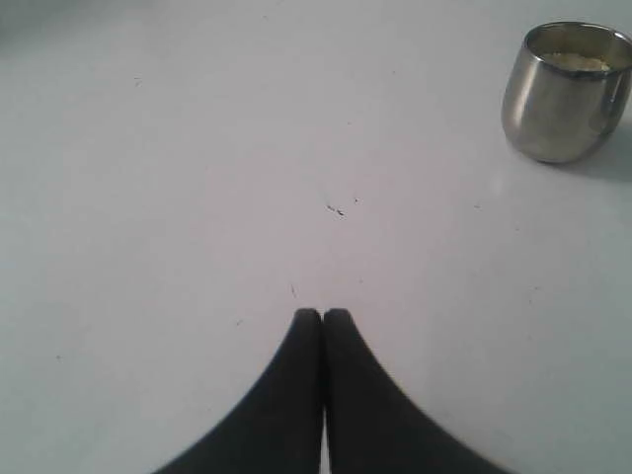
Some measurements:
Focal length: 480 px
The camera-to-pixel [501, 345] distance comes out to 240 mm.
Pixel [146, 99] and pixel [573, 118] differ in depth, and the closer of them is pixel [573, 118].
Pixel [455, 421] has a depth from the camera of 215 mm.
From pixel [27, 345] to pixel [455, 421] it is 215 mm.
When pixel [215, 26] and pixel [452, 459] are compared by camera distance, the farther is pixel [215, 26].
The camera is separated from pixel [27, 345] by 254 mm.
